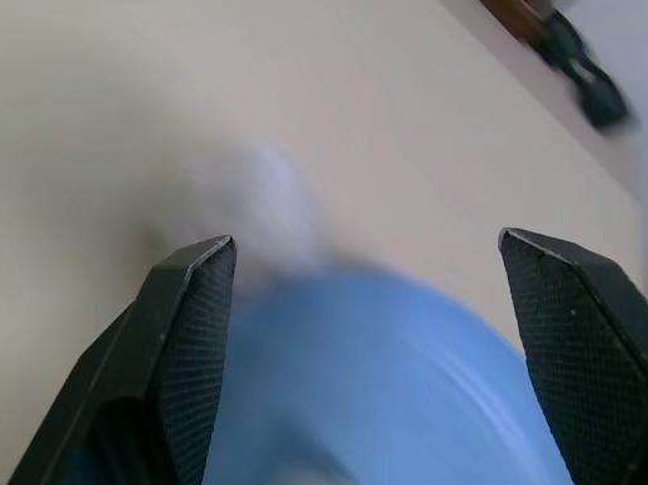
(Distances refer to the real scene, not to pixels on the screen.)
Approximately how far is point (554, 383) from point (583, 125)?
0.537 m

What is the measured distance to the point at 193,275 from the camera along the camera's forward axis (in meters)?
0.075

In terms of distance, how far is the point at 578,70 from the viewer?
0.534m

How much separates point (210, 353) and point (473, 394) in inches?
6.28

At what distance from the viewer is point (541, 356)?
0.282 ft

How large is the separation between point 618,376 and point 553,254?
0.076 ft

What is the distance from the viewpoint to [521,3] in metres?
0.507

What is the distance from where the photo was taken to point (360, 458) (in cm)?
16.4

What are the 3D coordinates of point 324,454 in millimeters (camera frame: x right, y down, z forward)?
(0, 65, 155)

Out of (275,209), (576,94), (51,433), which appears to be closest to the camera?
(51,433)

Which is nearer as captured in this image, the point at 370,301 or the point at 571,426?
the point at 571,426

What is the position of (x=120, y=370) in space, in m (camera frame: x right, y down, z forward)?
(-0.025, 0.016, 0.061)

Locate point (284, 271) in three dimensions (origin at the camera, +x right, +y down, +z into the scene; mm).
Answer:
(-13, 10, 165)

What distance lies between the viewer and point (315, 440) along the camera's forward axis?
154 mm

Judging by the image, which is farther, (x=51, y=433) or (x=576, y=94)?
(x=576, y=94)

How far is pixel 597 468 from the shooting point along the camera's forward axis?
0.226 feet

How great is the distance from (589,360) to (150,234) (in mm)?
140

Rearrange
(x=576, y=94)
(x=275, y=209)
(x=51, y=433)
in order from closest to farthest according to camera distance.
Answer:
(x=51, y=433) < (x=275, y=209) < (x=576, y=94)

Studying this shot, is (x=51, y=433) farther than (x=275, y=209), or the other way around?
(x=275, y=209)

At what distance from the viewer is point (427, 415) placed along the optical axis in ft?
0.637

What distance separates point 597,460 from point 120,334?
67mm

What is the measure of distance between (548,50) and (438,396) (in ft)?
1.542

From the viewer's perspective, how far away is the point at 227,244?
0.098m
